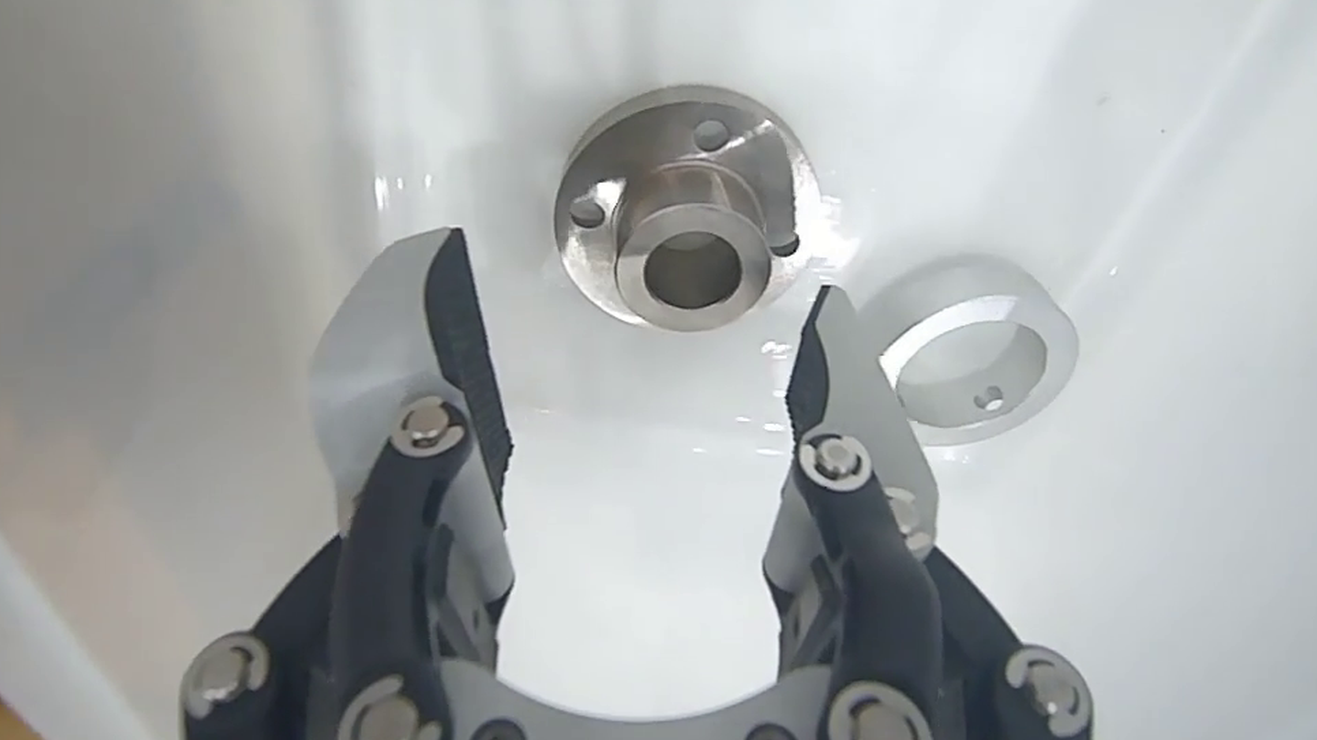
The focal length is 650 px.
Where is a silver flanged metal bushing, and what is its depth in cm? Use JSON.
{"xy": [689, 198], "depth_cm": 11.8}
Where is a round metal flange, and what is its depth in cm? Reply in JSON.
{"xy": [949, 372], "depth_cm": 16.7}
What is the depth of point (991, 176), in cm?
14.0
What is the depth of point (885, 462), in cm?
9.3
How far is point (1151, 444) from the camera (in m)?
0.196
